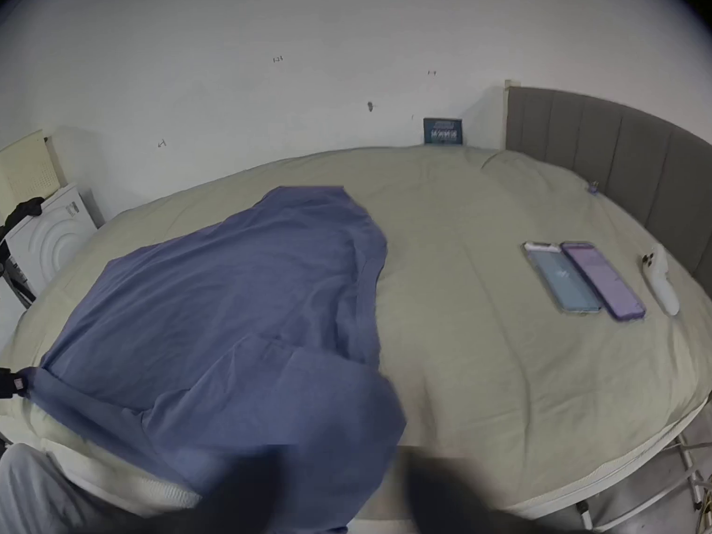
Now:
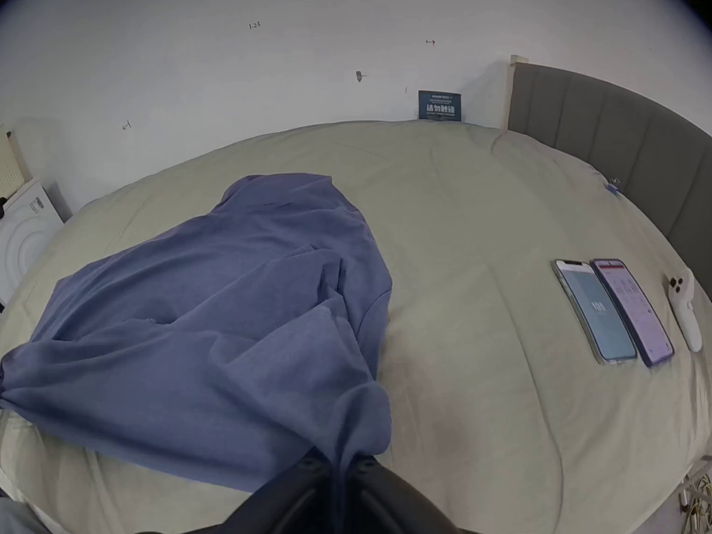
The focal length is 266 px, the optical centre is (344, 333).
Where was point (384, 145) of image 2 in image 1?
[390, 166]
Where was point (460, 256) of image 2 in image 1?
[441, 241]
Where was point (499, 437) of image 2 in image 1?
[466, 350]
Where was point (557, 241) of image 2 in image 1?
[529, 231]
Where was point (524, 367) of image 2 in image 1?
[488, 308]
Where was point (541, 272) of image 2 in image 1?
[510, 252]
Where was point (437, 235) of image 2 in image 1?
[424, 227]
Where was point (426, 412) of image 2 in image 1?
[408, 332]
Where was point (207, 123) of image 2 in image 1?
[235, 146]
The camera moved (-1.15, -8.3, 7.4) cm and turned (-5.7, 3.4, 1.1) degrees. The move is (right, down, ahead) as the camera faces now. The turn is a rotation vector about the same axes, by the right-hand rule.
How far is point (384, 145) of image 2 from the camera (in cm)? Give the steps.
In image 1: (390, 166)
Lens distortion: too large to triangulate
Depth ≈ 49.8 cm
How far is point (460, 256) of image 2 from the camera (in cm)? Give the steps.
In image 1: (441, 241)
Lens distortion: too large to triangulate
Depth ≈ 26.1 cm
